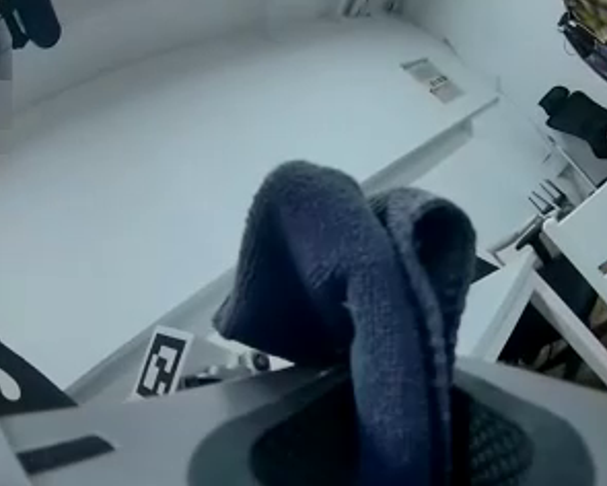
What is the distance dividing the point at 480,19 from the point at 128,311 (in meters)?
3.47

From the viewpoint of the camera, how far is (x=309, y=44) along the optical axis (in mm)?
2265

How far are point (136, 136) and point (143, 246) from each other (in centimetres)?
64.6

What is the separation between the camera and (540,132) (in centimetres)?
233.4

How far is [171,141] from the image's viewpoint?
170.9 centimetres

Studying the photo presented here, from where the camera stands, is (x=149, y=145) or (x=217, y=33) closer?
(x=149, y=145)

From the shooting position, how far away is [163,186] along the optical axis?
5.241 feet

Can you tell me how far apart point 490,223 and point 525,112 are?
1.45 meters

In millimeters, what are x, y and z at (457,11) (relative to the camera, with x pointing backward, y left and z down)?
(-2314, -1378, -2308)

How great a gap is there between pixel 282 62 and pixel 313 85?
1.027ft

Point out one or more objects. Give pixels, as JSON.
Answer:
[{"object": "cloth", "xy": [369, 357]}]

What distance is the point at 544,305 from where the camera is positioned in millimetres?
650

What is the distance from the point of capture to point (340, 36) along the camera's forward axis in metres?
2.40

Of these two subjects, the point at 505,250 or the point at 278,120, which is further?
the point at 278,120

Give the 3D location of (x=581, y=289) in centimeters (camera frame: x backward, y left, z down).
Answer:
(-79.0, -92.5, 19.3)

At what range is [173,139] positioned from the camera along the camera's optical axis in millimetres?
1719

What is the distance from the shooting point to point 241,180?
1.67m
